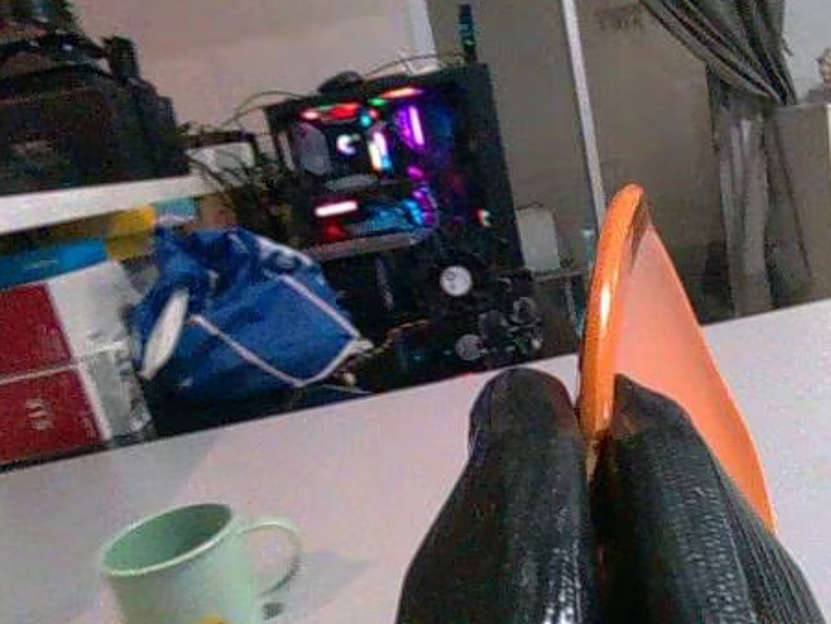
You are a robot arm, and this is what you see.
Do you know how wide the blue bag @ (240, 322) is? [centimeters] Just about 26.0 centimeters.
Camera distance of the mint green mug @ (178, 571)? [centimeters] Looks like 41.1 centimeters.
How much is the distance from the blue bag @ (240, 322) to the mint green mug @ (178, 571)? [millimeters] Straight line: 597 millimeters.
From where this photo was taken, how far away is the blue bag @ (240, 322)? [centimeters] Somewhere near 96.3 centimeters.
